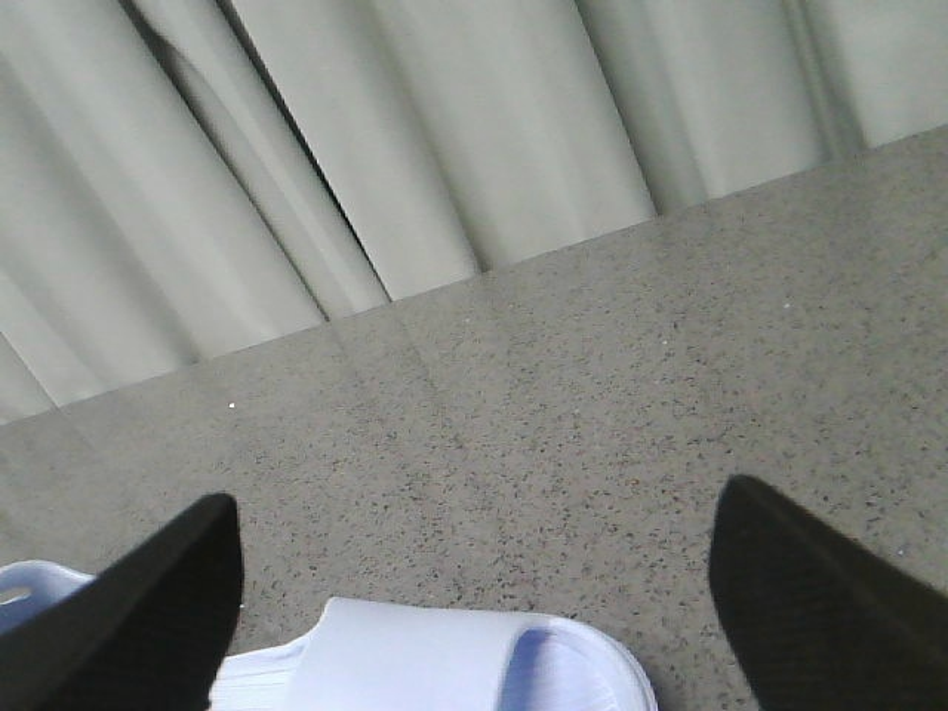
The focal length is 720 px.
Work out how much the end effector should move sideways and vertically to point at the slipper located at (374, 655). Left: 37 mm; down: 124 mm.
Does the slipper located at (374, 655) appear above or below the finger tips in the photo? Below.
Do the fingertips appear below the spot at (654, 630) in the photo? No.
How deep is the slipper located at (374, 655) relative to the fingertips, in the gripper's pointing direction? About 105 mm.
